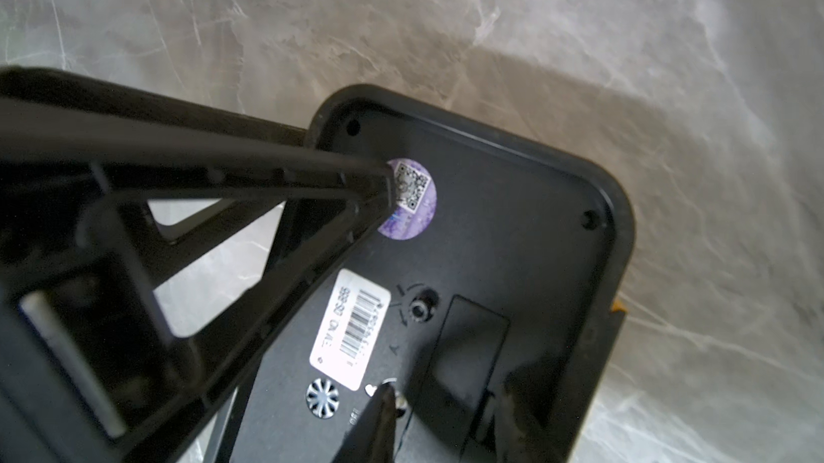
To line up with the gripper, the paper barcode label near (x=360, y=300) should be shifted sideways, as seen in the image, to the right.
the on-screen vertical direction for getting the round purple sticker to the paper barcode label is down
